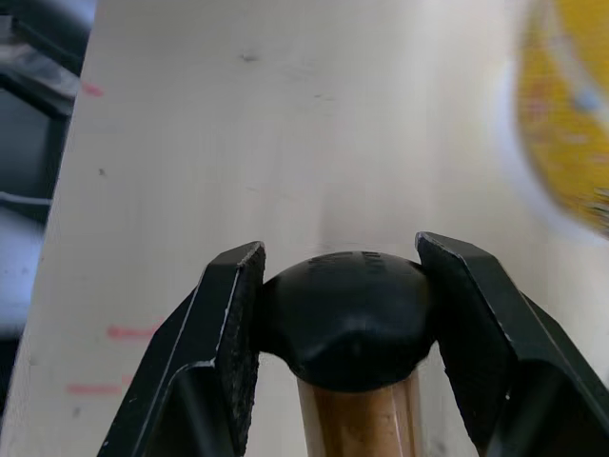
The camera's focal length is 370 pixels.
1. From the camera, how far is point (321, 229), in cm?
about 15.5cm
2. What distance is point (397, 261) from the camera at, in cm?
about 8.4cm
3. depth from camera for point (303, 61)
I need it in cm.
about 17.0cm
